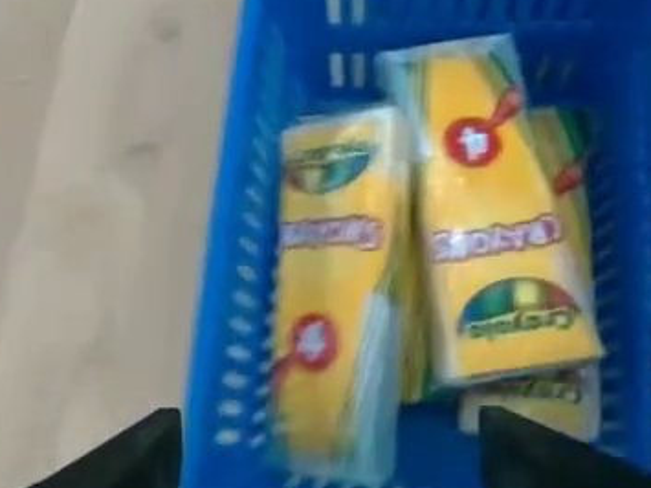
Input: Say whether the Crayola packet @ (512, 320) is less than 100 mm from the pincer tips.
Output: Yes.
